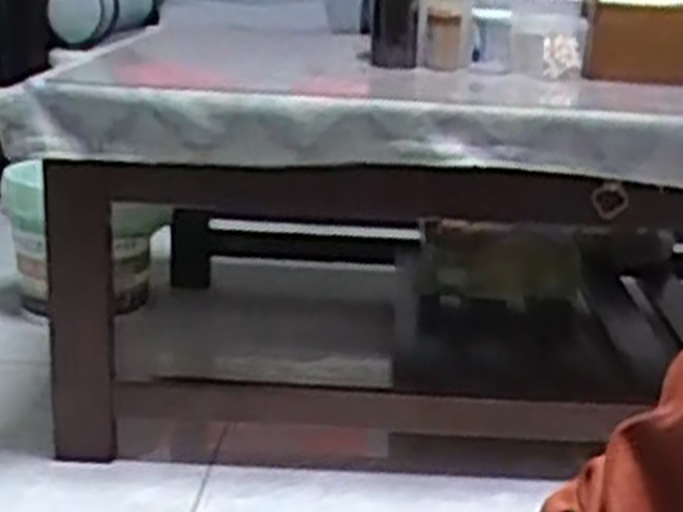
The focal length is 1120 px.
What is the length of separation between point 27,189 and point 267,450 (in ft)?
2.247

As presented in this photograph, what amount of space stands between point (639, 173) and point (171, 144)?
570 millimetres

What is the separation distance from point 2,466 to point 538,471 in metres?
0.712

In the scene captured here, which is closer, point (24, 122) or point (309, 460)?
point (24, 122)

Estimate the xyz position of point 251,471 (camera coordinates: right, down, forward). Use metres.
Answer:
(-0.117, 0.281, 1.466)

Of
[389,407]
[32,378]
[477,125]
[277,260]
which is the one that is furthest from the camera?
[277,260]

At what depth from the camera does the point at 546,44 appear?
5.126 feet

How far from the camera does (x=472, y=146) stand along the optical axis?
1.347 metres

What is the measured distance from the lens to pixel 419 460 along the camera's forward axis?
1.536 metres

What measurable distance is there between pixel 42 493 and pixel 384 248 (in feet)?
3.948

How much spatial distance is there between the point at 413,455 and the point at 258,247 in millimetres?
791

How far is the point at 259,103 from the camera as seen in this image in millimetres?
1366

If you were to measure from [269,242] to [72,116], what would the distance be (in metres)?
0.912

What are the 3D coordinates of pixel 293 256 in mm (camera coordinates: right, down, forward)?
(-99, 2, 2326)

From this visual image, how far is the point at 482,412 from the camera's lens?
154.7cm

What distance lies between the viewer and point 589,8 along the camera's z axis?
1.611 metres

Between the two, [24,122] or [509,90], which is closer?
[24,122]

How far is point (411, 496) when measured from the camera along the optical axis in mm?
1407

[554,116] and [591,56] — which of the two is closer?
[554,116]

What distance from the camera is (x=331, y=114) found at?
137.1 cm

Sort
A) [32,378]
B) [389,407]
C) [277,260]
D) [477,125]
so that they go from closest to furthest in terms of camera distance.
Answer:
[477,125]
[389,407]
[32,378]
[277,260]

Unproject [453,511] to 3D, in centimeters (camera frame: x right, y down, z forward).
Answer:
(13.7, 31.3, 136.0)

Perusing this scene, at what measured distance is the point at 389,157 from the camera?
139.1 centimetres
